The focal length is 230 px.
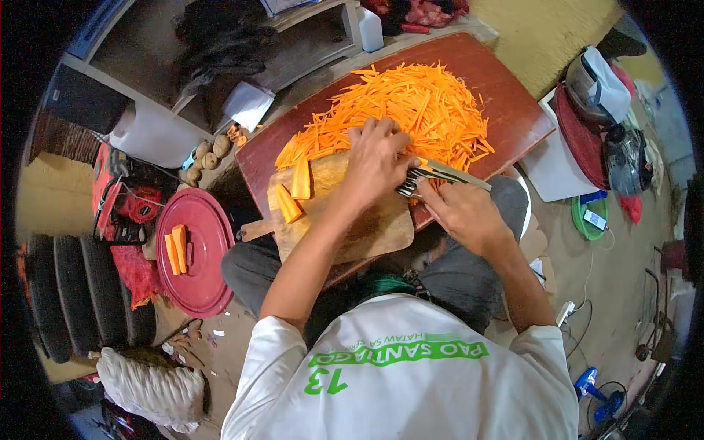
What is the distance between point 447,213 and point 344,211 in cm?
14.3

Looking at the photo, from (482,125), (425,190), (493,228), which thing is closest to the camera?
(493,228)

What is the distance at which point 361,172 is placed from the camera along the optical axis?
309mm

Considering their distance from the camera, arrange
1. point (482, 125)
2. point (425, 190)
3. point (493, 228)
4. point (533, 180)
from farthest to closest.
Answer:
point (533, 180), point (482, 125), point (425, 190), point (493, 228)

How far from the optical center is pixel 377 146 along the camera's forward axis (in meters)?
0.295

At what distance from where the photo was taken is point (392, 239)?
0.446 m

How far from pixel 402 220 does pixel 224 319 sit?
3.516ft

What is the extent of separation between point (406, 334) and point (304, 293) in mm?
161

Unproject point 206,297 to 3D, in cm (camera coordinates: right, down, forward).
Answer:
(-51.6, 22.5, 59.9)

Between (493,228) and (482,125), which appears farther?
(482,125)

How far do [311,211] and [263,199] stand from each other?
147 mm

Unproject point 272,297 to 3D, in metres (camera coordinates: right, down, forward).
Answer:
(-0.136, 0.103, 0.317)

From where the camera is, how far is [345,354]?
281mm

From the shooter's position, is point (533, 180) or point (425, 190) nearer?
point (425, 190)

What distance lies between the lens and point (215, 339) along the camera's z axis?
3.179 feet

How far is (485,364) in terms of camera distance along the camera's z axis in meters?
0.211

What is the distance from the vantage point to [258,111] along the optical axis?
58.4cm

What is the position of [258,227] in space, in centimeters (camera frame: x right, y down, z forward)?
(-23.7, -0.7, 48.9)

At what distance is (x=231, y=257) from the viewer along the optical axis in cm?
47.0

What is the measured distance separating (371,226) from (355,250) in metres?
0.059

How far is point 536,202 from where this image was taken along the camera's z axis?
2.646 ft

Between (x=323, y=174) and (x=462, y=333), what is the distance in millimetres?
399
